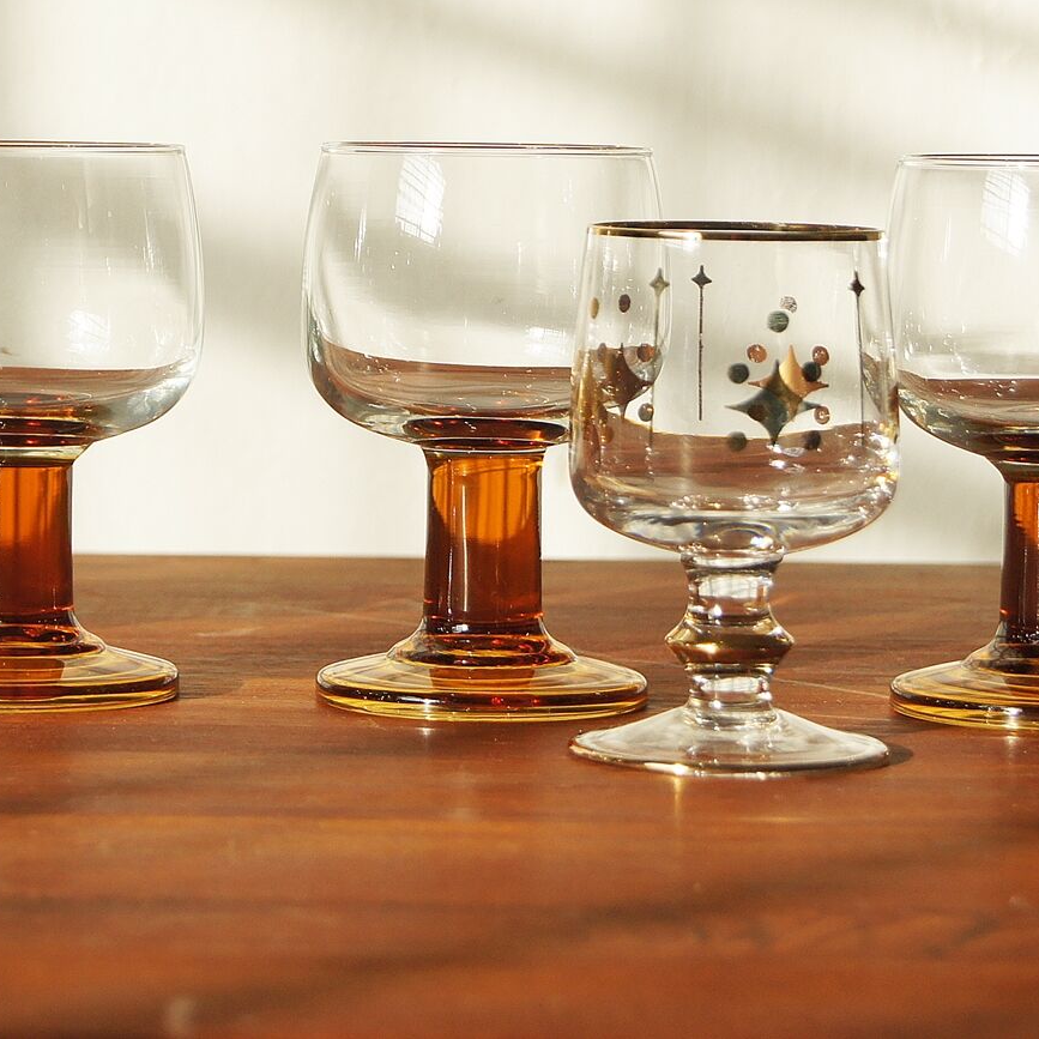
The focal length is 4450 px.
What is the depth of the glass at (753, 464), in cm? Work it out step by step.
Edges: (733, 222), (733, 775)
Actual size ≈ 11.2 cm
Apparent size = 775 - 222 = 553 px
Distance = focal length × actual size / apparent size = 4450 × 11.2 / 553 = 90.1 cm
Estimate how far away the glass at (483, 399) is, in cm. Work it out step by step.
Edges: (479, 141), (465, 719)
Actual size ≈ 12.6 cm
Apparent size = √((479 - 465)² + (719 - 141)²) = 578 px
Distance = focal length × actual size / apparent size = 4450 × 12.6 / 578 = 97.0 cm
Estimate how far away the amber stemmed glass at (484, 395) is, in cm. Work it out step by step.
Edges: (481, 141), (463, 722)
Actual size ≈ 12.7 cm
Apparent size = √((481 - 463)² + (722 - 141)²) = 581 px
Distance = focal length × actual size / apparent size = 4450 × 12.7 / 581 = 97.3 cm
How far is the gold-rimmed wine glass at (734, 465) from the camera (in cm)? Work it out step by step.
Edges: (730, 221), (730, 775)
Actual size ≈ 11.2 cm
Apparent size = 775 - 221 = 554 px
Distance = focal length × actual size / apparent size = 4450 × 11.2 / 554 = 90.0 cm
